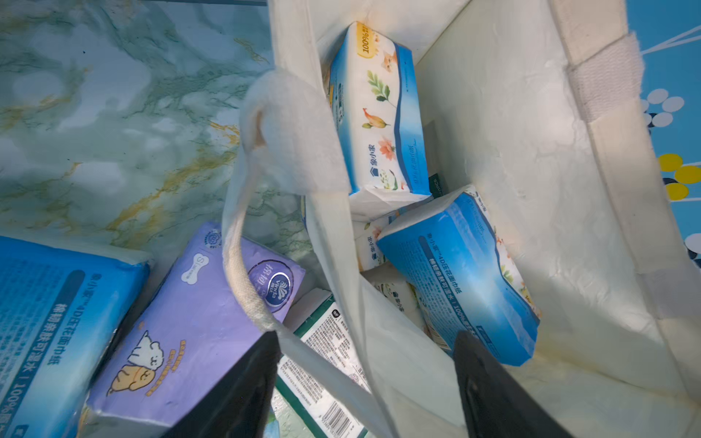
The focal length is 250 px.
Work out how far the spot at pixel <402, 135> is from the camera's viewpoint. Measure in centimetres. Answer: The camera is 19.9 cm from the spot at pixel <402, 135>.
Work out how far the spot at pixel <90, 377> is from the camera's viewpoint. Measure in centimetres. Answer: The camera is 16.0 cm from the spot at pixel <90, 377>.
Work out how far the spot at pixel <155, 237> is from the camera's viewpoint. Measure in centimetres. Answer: The camera is 22.4 cm from the spot at pixel <155, 237>.
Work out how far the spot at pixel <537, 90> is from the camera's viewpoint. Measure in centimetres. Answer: The camera is 17.7 cm from the spot at pixel <537, 90>.
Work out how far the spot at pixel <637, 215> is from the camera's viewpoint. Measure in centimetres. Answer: The camera is 18.9 cm from the spot at pixel <637, 215>.
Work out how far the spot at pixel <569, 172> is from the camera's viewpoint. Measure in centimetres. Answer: The camera is 19.4 cm from the spot at pixel <569, 172>.
